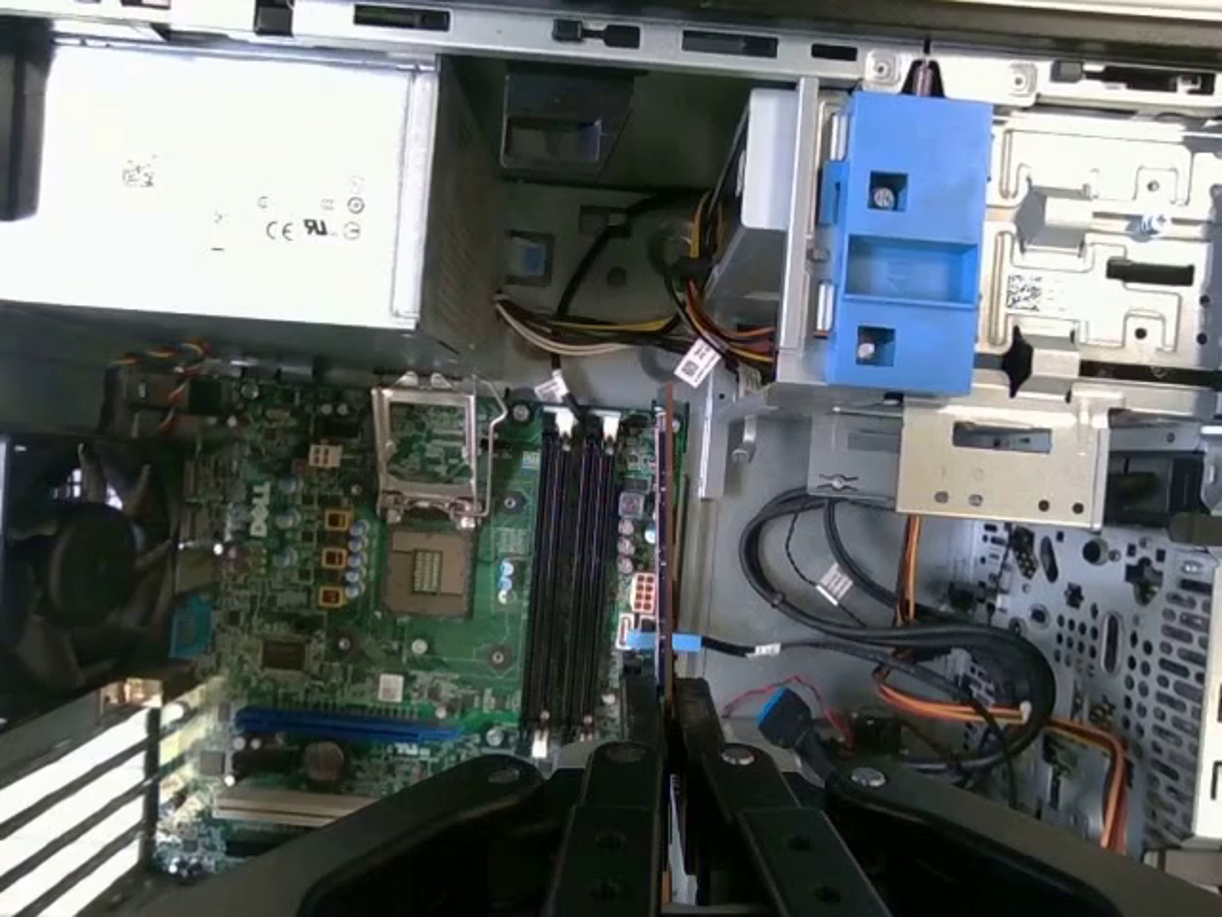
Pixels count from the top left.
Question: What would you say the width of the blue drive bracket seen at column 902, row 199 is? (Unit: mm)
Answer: 41 mm

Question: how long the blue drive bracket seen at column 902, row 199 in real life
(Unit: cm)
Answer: 8.2 cm

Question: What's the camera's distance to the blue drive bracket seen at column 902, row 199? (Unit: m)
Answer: 0.211 m

